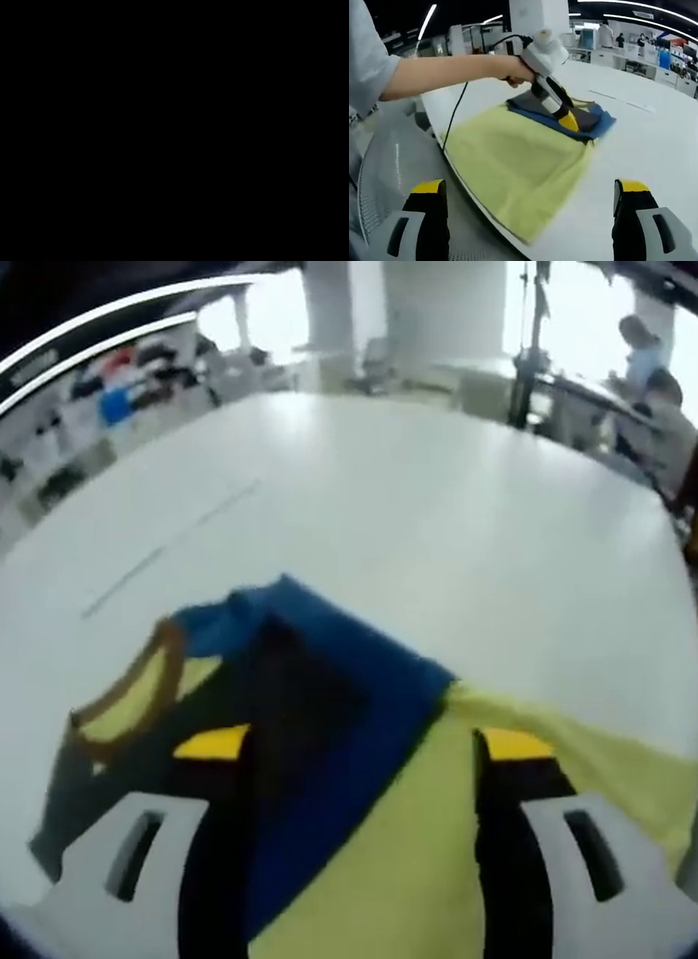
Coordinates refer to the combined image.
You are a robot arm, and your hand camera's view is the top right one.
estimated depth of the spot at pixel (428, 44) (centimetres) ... 407.7
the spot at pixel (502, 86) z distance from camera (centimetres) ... 67.6
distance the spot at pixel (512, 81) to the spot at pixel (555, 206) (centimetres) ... 24.4
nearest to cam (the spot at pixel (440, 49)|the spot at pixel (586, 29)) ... spot at pixel (586, 29)
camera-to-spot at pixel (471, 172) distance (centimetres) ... 27.1
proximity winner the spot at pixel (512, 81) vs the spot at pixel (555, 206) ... spot at pixel (555, 206)
